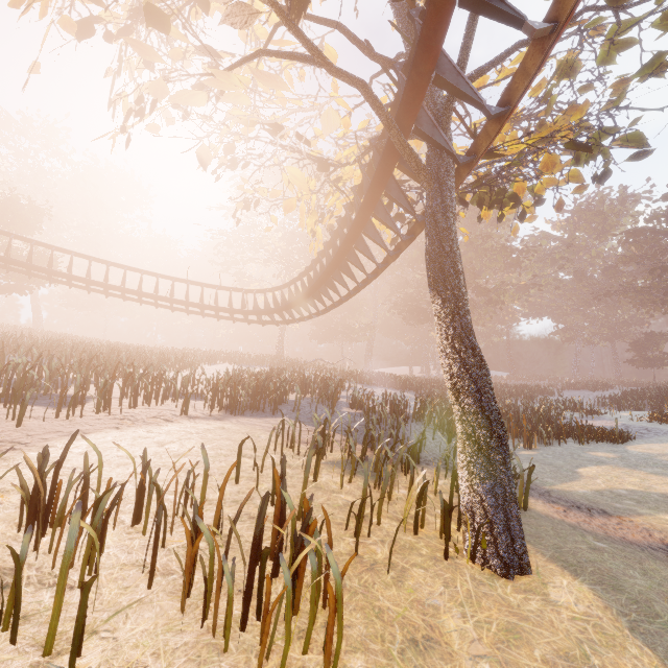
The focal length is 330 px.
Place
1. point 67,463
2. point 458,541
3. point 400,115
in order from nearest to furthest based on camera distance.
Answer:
point 458,541, point 400,115, point 67,463

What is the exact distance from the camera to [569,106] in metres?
9.92

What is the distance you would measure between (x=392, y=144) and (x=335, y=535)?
21.6ft

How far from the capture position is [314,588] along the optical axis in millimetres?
2980

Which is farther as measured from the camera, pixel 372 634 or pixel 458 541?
pixel 458 541

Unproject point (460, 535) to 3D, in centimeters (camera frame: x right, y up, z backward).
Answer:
(202, -322, -532)

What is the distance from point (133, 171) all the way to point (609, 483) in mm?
93492

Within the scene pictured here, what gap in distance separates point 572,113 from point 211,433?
13976 millimetres

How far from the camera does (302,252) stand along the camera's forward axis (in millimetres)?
36125

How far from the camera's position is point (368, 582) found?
393cm

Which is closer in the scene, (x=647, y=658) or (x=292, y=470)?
(x=647, y=658)

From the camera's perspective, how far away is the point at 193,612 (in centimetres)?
319

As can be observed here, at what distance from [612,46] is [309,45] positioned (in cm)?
813

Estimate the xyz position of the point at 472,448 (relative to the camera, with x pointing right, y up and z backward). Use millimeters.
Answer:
(2036, -1683, -4918)

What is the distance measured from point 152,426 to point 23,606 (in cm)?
583

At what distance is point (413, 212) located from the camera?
295 inches

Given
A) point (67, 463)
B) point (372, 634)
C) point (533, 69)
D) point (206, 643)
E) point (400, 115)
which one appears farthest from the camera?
point (67, 463)

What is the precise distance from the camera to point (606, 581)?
4.55m

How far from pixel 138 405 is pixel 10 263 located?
571 inches

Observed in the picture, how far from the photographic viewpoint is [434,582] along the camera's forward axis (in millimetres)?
4082

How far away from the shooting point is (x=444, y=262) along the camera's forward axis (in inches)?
215

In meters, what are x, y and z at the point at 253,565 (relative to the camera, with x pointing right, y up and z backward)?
(-0.75, -2.13, -3.08)

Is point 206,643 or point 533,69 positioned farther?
point 533,69
